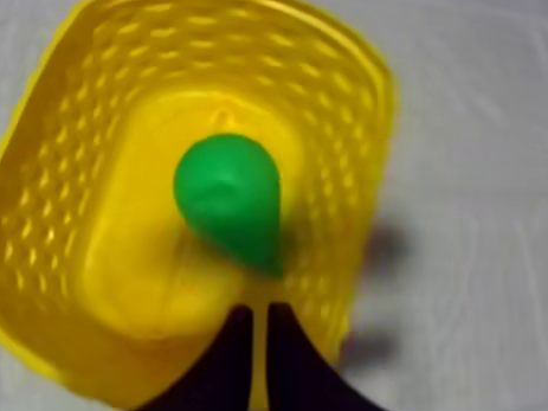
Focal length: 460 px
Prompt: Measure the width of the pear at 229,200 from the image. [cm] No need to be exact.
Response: ~6 cm

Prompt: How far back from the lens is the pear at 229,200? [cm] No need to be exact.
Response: ~26 cm

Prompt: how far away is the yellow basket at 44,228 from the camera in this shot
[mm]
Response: ~242 mm

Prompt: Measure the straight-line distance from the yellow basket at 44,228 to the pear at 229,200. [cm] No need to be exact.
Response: ~11 cm

